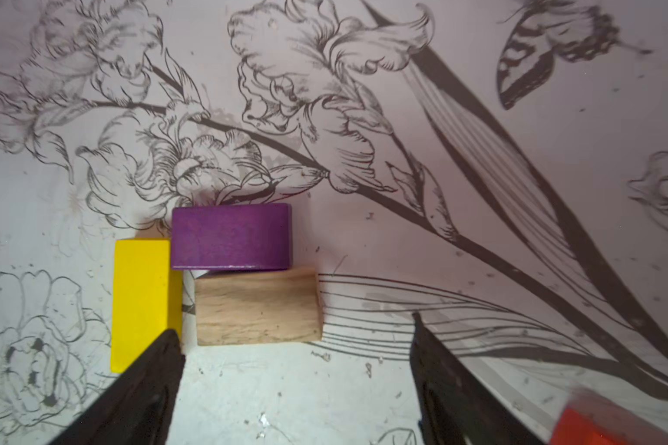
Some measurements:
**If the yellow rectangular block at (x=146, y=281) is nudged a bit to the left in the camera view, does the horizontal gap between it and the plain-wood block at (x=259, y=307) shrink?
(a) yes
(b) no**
(b)

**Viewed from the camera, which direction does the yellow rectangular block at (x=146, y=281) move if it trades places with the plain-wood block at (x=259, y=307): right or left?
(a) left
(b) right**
(b)

